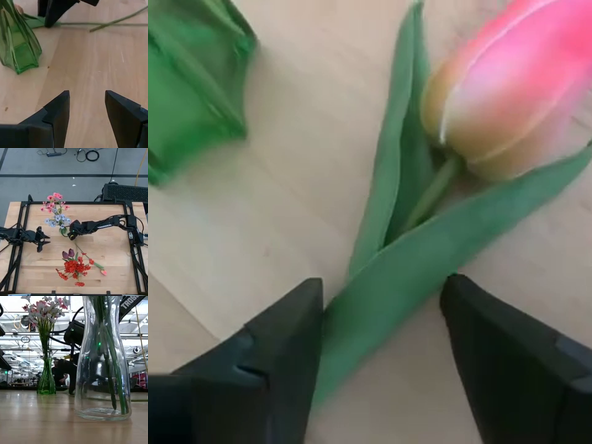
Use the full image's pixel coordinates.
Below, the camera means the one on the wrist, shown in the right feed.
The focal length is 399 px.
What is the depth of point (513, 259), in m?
0.101
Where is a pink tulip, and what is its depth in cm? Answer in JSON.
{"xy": [528, 74], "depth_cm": 8.7}
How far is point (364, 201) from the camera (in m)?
0.107
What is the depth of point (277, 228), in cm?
11.0
